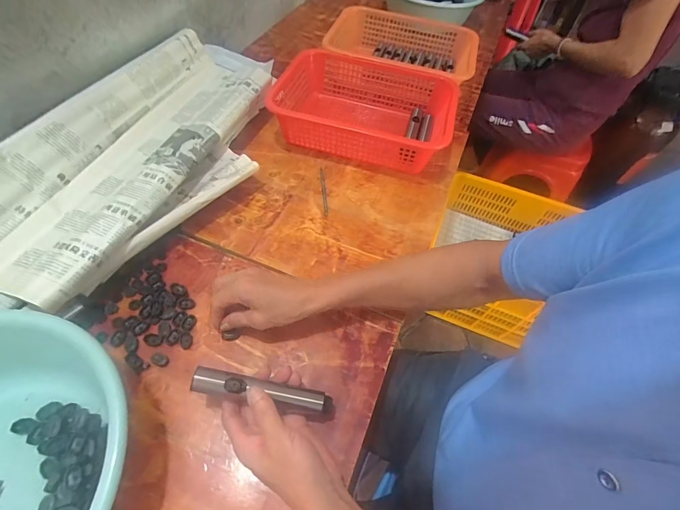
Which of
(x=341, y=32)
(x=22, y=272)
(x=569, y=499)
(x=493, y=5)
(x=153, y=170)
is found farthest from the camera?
(x=493, y=5)

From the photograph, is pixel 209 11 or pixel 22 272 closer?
pixel 22 272

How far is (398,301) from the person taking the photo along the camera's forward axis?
43.5 cm

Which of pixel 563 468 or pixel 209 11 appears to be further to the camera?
pixel 209 11

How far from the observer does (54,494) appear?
1.057 feet

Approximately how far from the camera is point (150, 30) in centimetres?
57.3

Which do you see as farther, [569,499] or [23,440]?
[23,440]

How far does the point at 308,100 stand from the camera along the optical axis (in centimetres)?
73.4

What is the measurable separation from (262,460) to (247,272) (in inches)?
7.82

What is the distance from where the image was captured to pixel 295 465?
0.306 metres

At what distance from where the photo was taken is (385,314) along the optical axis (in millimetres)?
482

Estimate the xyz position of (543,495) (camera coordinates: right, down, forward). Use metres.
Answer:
(0.139, 0.165, 0.231)

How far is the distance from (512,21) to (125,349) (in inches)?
83.54

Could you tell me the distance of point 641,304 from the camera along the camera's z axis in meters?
0.214

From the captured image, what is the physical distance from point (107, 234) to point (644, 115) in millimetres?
1355

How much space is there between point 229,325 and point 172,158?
272 mm

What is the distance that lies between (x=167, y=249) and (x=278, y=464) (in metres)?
0.348

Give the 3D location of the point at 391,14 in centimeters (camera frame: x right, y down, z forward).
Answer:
(11.6, -54.7, 76.7)

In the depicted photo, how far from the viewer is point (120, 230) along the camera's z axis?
438mm

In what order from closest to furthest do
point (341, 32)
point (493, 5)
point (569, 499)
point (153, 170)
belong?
point (569, 499) → point (153, 170) → point (341, 32) → point (493, 5)

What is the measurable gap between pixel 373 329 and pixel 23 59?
58.9 cm

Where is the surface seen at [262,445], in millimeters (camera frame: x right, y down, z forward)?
(-76, 185, 327)

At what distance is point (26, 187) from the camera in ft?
1.450
